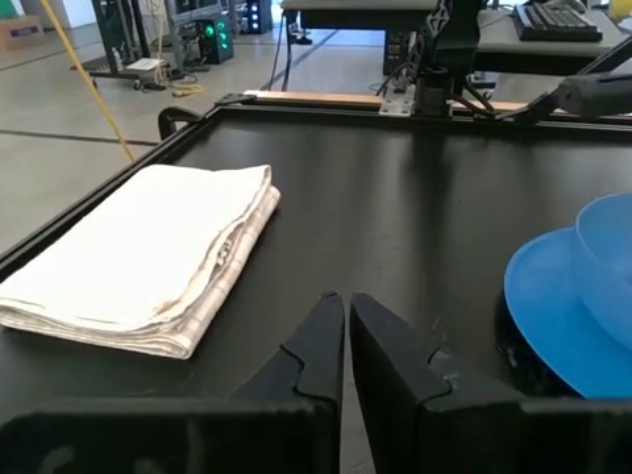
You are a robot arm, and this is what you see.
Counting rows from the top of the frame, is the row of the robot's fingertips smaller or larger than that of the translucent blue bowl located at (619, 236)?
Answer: Larger
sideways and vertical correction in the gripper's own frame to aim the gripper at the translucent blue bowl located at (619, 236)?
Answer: 248 millimeters to the right, 61 millimeters down
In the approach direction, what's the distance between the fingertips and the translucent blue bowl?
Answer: Approx. 237 millimeters
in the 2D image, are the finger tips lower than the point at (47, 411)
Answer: No
